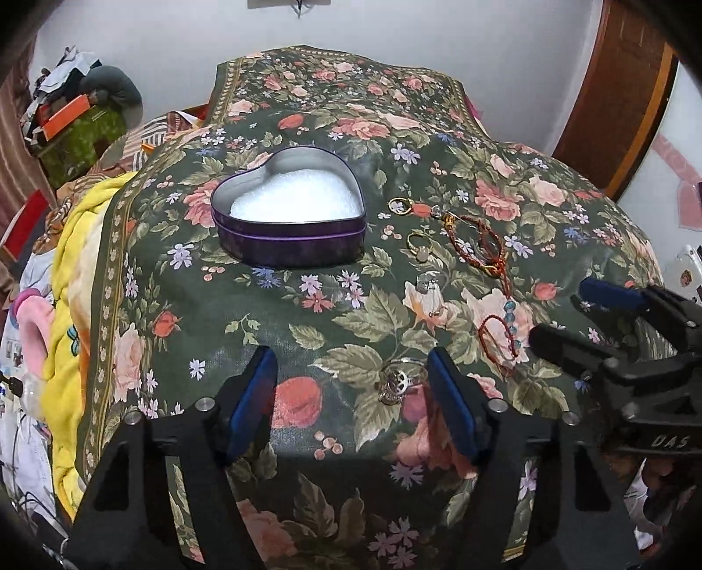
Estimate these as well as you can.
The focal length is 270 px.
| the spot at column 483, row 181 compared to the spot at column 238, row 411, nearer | the spot at column 238, row 411 |
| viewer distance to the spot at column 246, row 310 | 134 mm |
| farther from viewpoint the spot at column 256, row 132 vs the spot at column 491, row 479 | the spot at column 256, row 132 |
